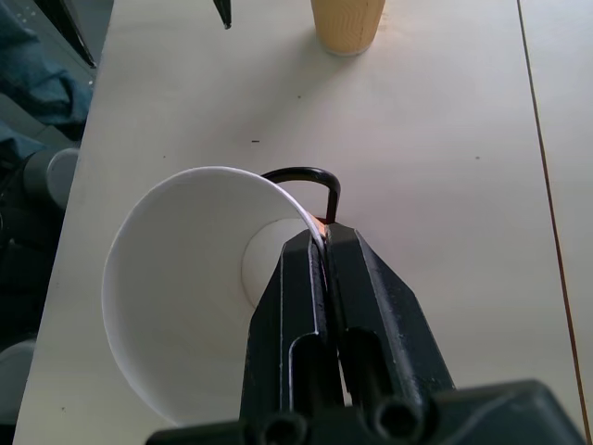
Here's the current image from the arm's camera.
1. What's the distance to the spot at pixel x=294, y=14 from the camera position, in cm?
36.2 cm
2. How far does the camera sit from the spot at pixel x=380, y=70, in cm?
33.6 cm
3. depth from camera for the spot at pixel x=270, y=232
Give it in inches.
6.6 in
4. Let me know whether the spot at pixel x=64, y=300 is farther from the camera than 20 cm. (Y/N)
Y
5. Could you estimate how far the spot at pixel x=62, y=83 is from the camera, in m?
0.869 m
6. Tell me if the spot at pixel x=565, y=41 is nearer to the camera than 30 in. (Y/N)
Y
